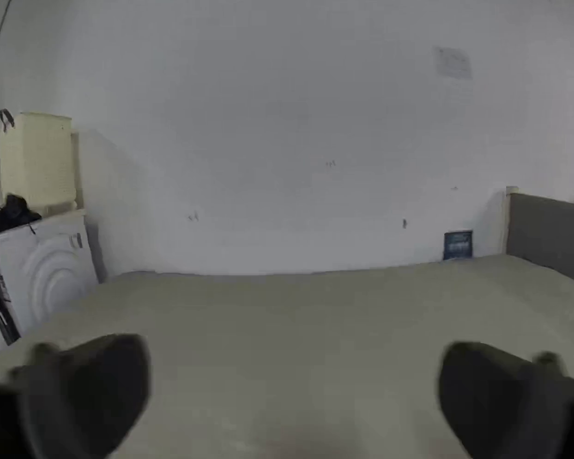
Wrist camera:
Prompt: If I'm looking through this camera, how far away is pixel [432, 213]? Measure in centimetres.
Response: 111

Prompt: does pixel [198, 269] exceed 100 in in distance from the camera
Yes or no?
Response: No

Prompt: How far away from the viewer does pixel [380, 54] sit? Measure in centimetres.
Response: 96

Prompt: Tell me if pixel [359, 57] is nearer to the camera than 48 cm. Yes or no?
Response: No

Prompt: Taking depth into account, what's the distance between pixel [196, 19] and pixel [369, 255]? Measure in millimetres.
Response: 1425

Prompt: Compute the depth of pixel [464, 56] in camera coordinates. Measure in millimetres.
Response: 923

